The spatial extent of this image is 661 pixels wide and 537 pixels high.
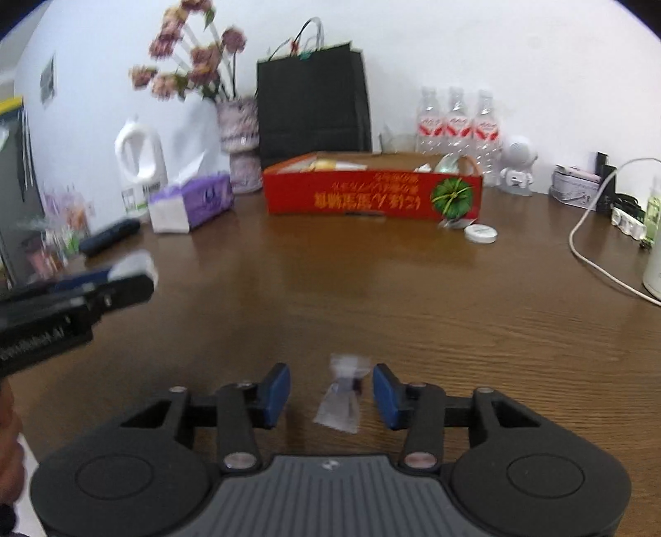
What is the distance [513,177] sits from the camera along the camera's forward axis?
0.547 meters

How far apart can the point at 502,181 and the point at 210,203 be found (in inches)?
23.76

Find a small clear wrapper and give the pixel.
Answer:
[342, 396]

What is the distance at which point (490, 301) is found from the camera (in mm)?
237

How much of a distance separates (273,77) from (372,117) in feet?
0.839

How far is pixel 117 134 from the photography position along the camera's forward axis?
957mm

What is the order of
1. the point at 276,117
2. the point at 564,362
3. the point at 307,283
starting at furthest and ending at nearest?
the point at 276,117 → the point at 307,283 → the point at 564,362

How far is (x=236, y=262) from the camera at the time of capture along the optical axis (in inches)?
13.34

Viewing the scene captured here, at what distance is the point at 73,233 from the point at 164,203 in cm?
153.5

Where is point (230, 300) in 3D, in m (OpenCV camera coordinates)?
(-0.094, 0.003, 0.271)

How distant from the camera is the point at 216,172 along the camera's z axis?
35.15 inches

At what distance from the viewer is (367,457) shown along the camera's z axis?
0.188ft

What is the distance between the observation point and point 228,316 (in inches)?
9.83

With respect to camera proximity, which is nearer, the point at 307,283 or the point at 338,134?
the point at 307,283

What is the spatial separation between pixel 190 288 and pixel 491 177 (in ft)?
2.094

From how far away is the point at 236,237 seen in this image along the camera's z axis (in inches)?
16.21

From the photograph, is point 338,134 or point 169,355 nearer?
point 169,355

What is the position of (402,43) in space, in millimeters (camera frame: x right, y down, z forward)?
(158, -583, 513)
